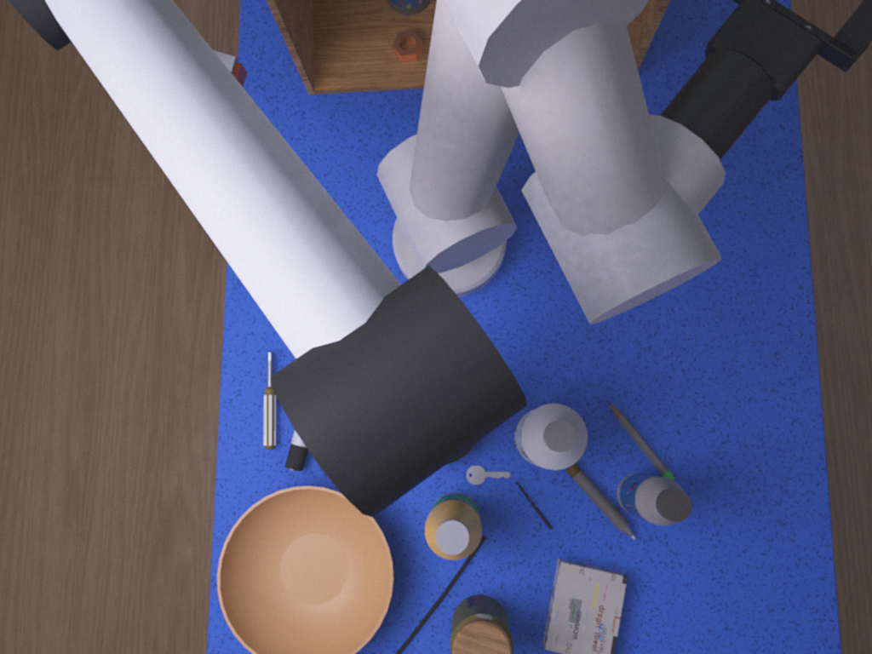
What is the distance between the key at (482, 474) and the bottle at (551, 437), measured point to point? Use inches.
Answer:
6.5
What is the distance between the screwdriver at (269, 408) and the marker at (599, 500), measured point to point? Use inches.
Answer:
15.3
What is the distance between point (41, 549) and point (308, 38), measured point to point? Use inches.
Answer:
46.1
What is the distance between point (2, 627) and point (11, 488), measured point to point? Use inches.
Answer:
10.6
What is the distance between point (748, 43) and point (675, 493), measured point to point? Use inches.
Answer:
15.4
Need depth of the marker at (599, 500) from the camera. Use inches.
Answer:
31.8
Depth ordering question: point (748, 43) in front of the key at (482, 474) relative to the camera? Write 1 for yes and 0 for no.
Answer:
1
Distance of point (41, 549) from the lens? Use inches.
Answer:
57.3
